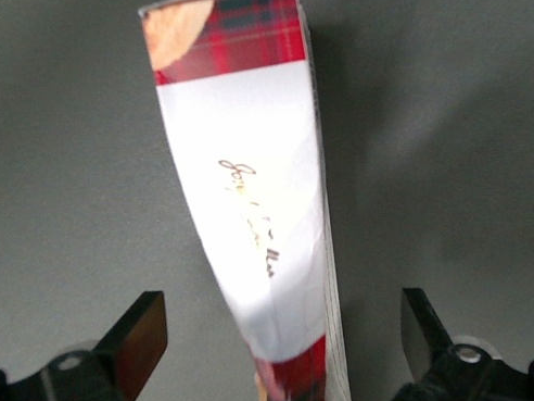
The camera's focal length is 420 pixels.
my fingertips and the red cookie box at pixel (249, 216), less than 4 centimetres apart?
no

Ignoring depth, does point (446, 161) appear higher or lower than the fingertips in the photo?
higher

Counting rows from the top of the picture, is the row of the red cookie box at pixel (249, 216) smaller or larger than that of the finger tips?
smaller

